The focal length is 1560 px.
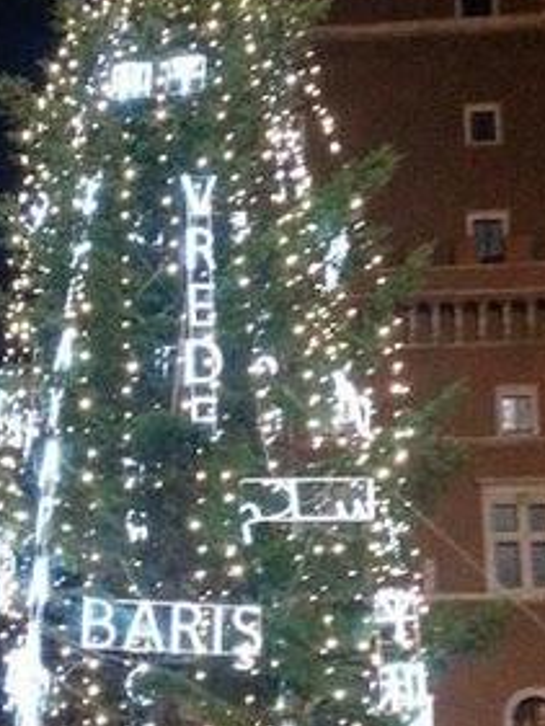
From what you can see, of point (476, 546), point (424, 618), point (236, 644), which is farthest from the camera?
point (476, 546)

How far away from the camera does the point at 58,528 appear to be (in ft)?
48.5

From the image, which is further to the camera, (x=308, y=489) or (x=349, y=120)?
(x=349, y=120)

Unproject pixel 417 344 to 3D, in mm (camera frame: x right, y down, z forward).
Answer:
(3332, -412, 36232)

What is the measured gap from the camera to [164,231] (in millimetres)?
15998

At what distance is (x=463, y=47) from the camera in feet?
132

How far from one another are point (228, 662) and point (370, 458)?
321 centimetres

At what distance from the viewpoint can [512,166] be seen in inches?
1560

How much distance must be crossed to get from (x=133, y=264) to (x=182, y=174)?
1066mm

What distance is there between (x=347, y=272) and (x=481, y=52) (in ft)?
76.5

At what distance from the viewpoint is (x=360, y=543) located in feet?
52.6

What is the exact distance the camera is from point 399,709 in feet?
51.9

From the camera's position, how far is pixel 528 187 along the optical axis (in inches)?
1555

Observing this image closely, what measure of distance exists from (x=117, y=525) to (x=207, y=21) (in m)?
5.48

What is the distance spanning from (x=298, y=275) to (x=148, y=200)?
5.66ft

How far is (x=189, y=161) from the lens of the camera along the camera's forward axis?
1582 cm

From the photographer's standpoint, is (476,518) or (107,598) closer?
(107,598)

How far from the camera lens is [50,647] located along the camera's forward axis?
15396 millimetres

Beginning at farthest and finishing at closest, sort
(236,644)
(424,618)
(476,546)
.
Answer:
(476,546)
(424,618)
(236,644)

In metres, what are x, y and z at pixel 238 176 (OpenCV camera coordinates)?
(-0.34, -1.89, 15.94)

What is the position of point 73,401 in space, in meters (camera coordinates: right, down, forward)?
(-1.95, 0.38, 15.23)

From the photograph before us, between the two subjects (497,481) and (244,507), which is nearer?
(244,507)

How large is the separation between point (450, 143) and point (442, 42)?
8.58ft
